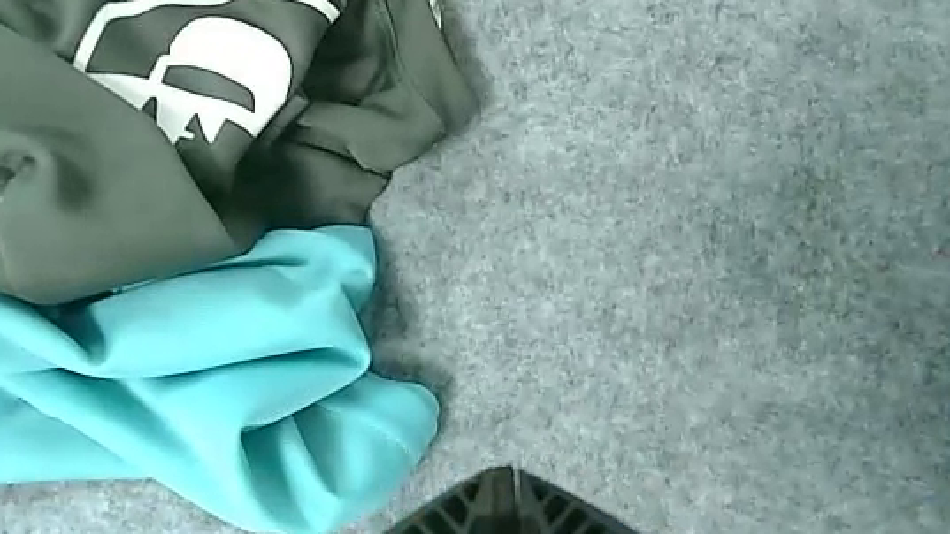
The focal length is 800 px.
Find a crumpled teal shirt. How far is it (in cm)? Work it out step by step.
Pixel: (213, 379)
Opposite edges: (219, 266), (219, 518)
Apparent size = 518 - 266 = 252 px
Real size: about 7.9 cm
Distance = focal length * real size / apparent size = 800 * 7.9 / 252 = 25.1 cm
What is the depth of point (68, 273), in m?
0.229
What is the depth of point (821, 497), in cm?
27.3
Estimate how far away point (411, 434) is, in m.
0.263
